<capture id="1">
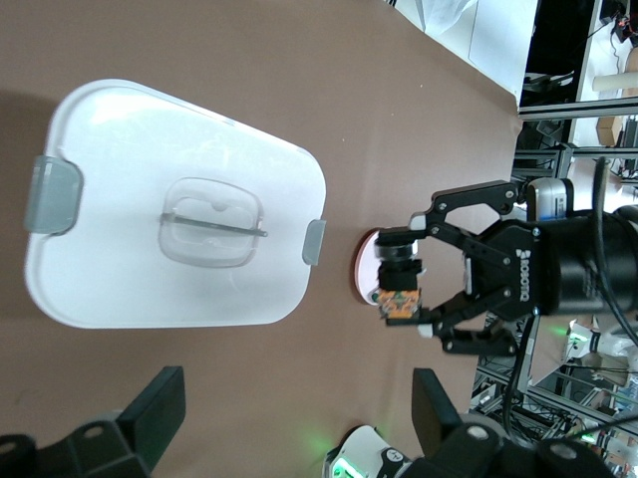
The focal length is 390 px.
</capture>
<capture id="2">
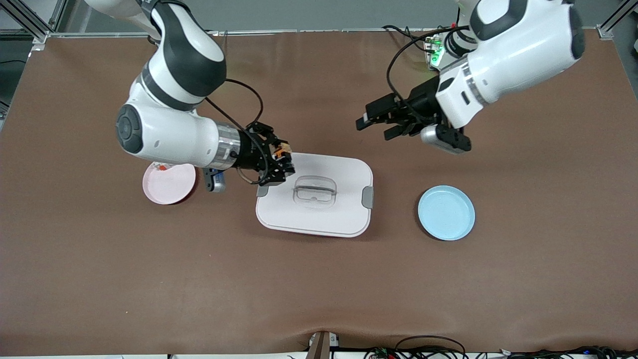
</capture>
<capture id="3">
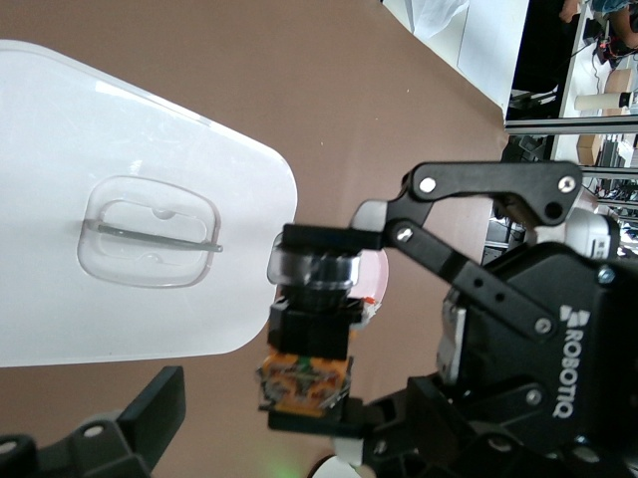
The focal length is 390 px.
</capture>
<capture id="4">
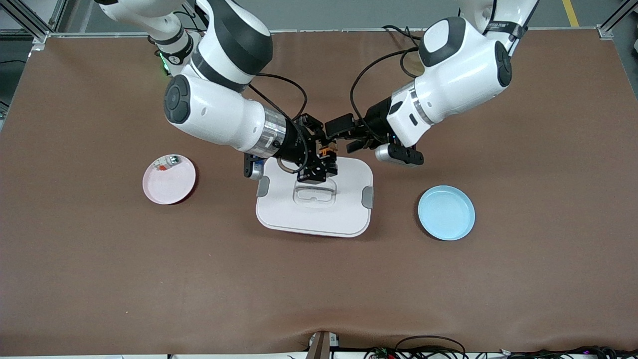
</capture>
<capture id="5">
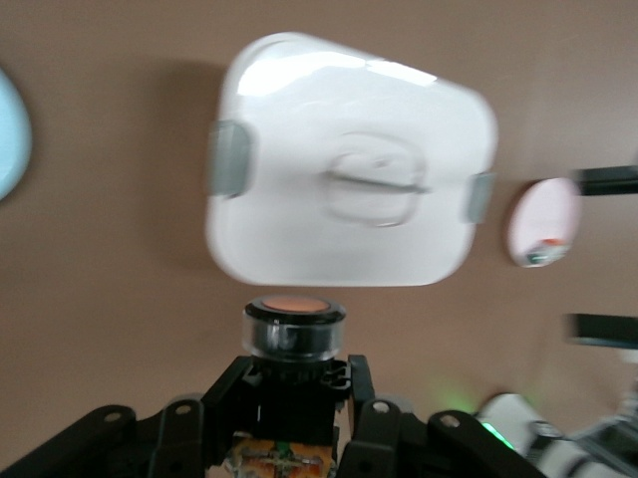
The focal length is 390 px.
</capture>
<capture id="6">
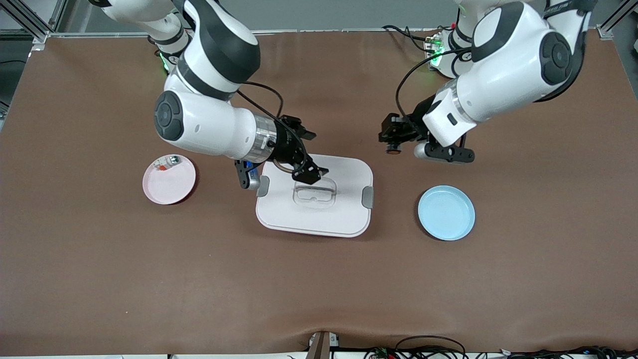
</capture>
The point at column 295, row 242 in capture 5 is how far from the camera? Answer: The camera is 391 millimetres from the point at column 295, row 242 in capture 5.
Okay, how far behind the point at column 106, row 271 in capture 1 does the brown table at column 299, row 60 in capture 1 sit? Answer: Roughly 291 millimetres.
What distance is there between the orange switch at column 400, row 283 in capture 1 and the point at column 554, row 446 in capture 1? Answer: It comes to 238 millimetres.
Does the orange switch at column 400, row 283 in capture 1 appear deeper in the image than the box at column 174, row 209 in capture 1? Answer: nope
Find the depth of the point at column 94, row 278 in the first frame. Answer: It's about 358 millimetres away.
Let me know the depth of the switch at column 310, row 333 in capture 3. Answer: The camera is 140 millimetres from the switch at column 310, row 333 in capture 3.
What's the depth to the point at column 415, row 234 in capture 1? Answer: 324 millimetres or so.
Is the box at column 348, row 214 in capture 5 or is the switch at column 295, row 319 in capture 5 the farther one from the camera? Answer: The box is further.
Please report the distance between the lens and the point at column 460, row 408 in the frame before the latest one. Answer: 849 millimetres.
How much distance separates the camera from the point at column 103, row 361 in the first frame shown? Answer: Depth: 524 millimetres.
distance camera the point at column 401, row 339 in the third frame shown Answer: 1012 millimetres from the camera.
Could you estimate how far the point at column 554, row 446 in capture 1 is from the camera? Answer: The point at column 554, row 446 in capture 1 sits about 98 millimetres away.
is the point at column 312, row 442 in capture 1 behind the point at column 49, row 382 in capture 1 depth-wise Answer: yep
